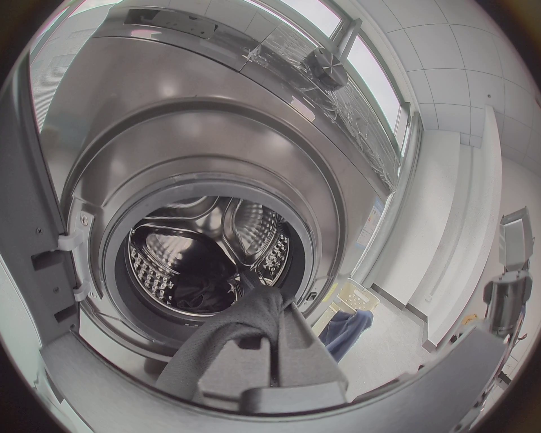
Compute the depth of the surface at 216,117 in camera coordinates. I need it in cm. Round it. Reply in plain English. Looking through the camera, the surface at 216,117 is about 12 cm away.
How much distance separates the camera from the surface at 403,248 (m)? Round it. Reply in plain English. From where the picture was taken, the surface at 403,248 is about 1.53 m away.
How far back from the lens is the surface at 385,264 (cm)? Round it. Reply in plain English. The distance between the lens and the surface at 385,264 is 167 cm.
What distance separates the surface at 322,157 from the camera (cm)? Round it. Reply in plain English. Relative to the camera, the surface at 322,157 sits at a depth of 17 cm.
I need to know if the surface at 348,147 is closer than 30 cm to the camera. Yes
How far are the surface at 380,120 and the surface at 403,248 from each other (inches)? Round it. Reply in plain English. The surface at 403,248 lies at a distance from the surface at 380,120 of about 86 in.
